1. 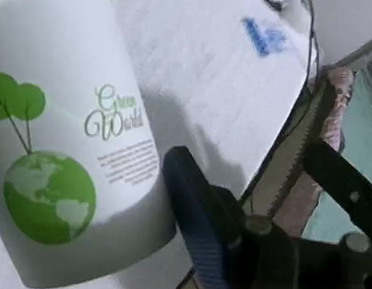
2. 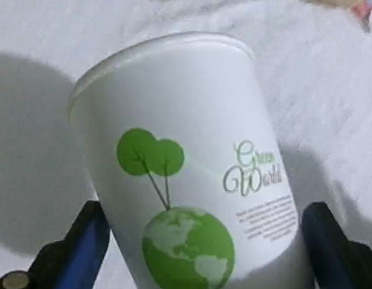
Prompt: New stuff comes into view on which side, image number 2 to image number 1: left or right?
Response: right

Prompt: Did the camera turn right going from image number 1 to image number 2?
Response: no

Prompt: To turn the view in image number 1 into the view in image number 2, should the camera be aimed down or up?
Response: up

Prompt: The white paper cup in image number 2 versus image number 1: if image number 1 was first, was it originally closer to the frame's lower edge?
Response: no

